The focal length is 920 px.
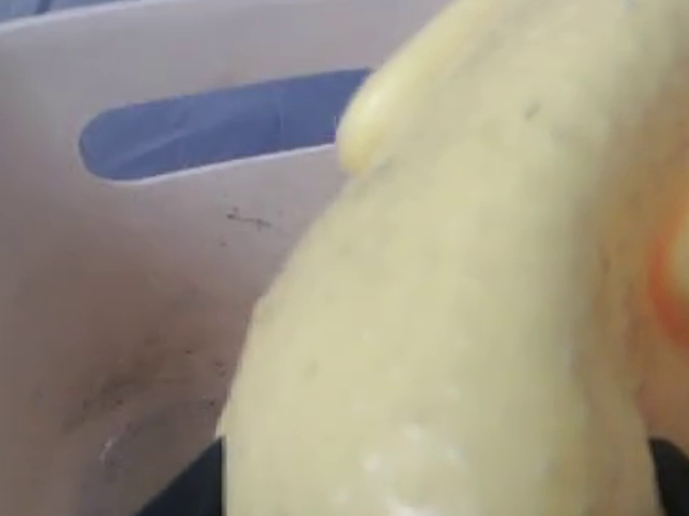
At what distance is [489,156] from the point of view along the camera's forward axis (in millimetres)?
95

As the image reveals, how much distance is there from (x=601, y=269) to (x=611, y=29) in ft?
0.094

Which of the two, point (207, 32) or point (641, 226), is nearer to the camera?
point (641, 226)

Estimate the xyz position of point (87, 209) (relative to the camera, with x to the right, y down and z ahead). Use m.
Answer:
(-0.061, -0.012, 0.230)

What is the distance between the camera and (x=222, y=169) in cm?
23.7

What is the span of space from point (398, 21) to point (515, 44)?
0.113 metres

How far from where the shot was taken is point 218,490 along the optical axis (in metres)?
0.100

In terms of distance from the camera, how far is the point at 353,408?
0.083 metres

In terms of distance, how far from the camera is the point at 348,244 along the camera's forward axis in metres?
0.096

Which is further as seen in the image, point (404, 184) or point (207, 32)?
point (207, 32)

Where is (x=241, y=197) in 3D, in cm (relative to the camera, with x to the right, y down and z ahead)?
(-2.7, -1.6, 24.6)

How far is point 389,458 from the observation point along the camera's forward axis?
0.259 ft

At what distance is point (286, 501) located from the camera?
8.4 cm

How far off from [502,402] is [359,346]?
0.014 meters

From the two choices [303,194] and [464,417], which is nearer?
[464,417]

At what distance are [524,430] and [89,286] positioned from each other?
7.42 inches

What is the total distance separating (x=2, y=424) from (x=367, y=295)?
16.9 centimetres

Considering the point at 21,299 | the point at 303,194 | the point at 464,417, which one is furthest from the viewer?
the point at 303,194

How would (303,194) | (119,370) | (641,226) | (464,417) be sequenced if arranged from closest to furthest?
(464,417) → (641,226) → (303,194) → (119,370)

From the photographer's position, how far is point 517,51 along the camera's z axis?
0.105m

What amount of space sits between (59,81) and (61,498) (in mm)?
122

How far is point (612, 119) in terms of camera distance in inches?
3.86

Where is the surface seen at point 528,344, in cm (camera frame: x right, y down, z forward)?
(1.7, 0.8, 8.4)
